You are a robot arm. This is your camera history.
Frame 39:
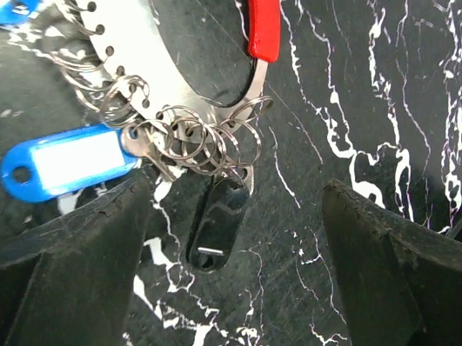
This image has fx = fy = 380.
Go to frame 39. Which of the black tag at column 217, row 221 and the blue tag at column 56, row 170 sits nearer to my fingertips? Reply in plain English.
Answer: Out of the black tag at column 217, row 221 and the blue tag at column 56, row 170, the TCP is closer to the black tag.
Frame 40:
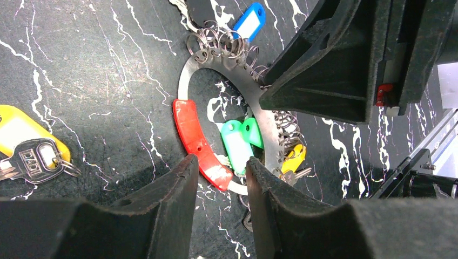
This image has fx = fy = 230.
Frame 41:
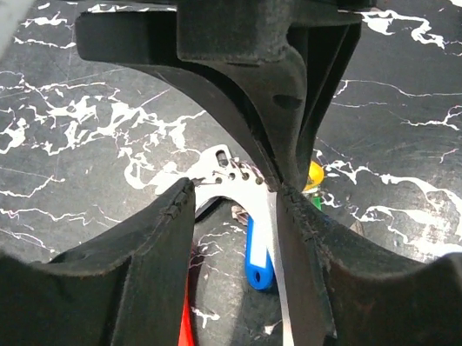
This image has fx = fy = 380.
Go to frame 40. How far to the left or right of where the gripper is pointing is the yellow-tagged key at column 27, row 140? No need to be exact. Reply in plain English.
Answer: The lateral move that lines the hand up with the yellow-tagged key at column 27, row 140 is 107 mm left.
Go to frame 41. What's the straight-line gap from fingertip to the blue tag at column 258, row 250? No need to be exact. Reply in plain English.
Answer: The separation between the fingertips and the blue tag at column 258, row 250 measures 59 mm.
